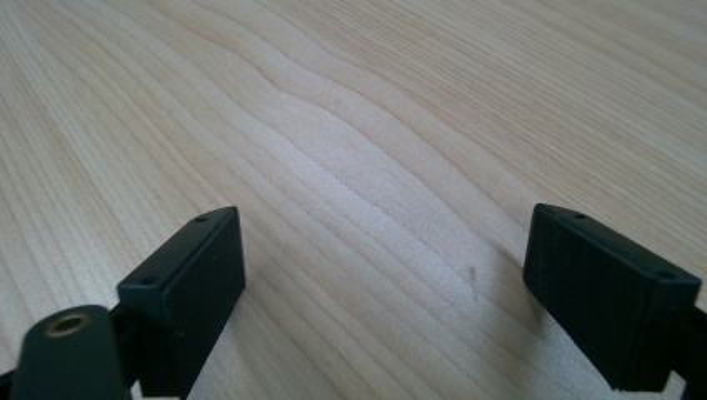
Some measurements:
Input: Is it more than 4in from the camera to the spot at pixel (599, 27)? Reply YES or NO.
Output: YES
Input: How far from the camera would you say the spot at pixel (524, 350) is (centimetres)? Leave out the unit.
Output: 9.3
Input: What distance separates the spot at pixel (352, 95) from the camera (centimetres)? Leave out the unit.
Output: 13.6
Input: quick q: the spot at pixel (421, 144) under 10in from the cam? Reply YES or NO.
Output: YES
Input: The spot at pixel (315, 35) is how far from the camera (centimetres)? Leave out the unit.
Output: 15.2
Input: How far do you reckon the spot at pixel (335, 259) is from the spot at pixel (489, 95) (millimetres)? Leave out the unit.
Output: 86
